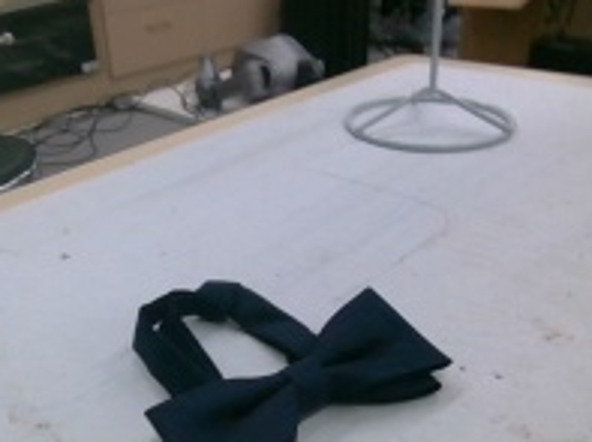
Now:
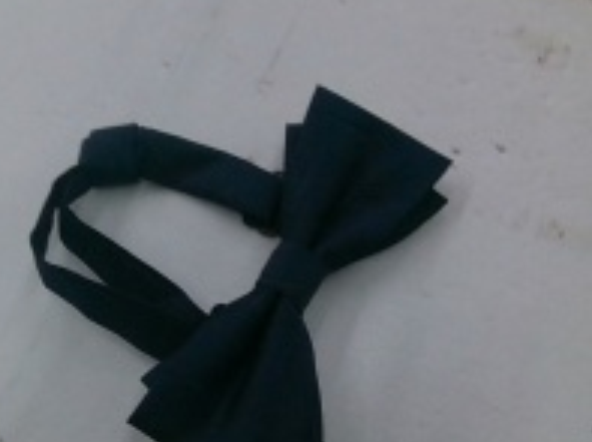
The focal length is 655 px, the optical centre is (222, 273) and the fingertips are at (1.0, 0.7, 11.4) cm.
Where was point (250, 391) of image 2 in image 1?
[238, 426]
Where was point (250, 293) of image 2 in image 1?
[266, 376]
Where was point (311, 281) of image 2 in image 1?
[315, 389]
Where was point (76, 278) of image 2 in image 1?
[158, 341]
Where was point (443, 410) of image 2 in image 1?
out of view
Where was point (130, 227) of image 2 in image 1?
[209, 340]
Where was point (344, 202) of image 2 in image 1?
[359, 356]
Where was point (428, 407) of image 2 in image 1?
out of view
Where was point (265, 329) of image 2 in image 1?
[267, 398]
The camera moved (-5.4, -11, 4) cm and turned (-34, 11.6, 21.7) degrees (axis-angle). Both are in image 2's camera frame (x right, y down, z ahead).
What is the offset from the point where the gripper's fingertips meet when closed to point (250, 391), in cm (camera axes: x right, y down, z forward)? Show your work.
Match in image 1: (238, 426)
Lens distortion: small
With the camera's turn undone = (238, 426) rotated by (34, -11.6, -21.7) degrees = (82, 41)
Shift in y = 41 - 391 = -350 px
Pixels from centre = 41 - 273 = -232 px
Depth = (focal length × move down - pixels from centre × move ahead) / shift = (655 × (-11) - (-232) × 4) / (-350) = (-7205 - (-928)) / (-350) = -6277 / (-350) = 17.9 cm
Right of the camera = (x - centre x) × depth / focal length = (250 - 222) × 17.9 / 655 = 0.8 cm
Down from the camera = (y - centre y) × depth / focal length = (391 - 273) × 17.9 / 655 = 3.2 cm
From the fingertips = (right, down, depth) - fingertips = (0.8, 3.2, 17.9) - (1.0, 0.7, 11.4) = (-0.2, 2.5, 6.5) cm
Between the fingers? no
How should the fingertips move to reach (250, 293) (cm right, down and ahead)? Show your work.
Match in image 1: (266, 376)
Lens distortion: small
With the camera's turn undone = (266, 376) rotated by (34, -11.6, -21.7) degrees = (88, -24)
Shift in y = -24 - 293 = -317 px
Pixels from centre = -24 - 273 = -297 px
Depth = (focal length × move down - pixels from centre × move ahead) / shift = (655 × (-11) - (-297) × 4) / (-317) = (-7205 - (-1188)) / (-317) = -6017 / (-317) = 19.0 cm
Right of the camera = (x - centre x) × depth / focal length = (250 - 222) × 19.0 / 655 = 0.8 cm
Down from the camera = (y - centre y) × depth / focal length = (293 - 273) × 19.0 / 655 = 0.6 cm
From the fingertips = (right, down, depth) - fingertips = (0.8, 0.6, 19.0) - (1.0, 0.7, 11.4) = (-0.2, -0.1, 7.6) cm
Between the fingers? no
